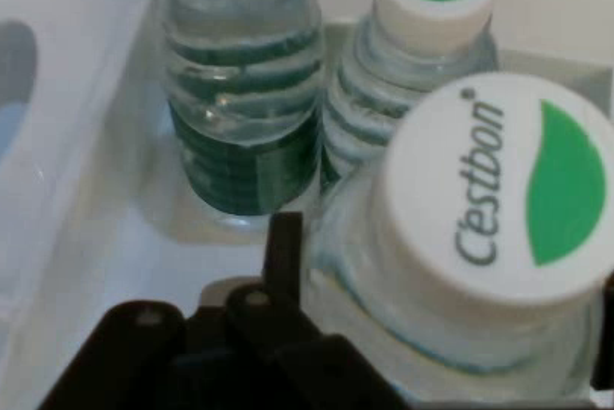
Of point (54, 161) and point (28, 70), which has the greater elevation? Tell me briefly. It's point (54, 161).
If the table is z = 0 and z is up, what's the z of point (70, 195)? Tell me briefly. It's 8 cm up.
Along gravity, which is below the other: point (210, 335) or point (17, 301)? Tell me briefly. It's point (17, 301).
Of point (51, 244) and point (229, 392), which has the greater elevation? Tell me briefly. Point (229, 392) is higher.
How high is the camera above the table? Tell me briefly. The camera is at 39 cm.
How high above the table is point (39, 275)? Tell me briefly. It's 8 cm up.
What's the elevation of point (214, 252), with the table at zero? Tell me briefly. Its height is 0 cm.
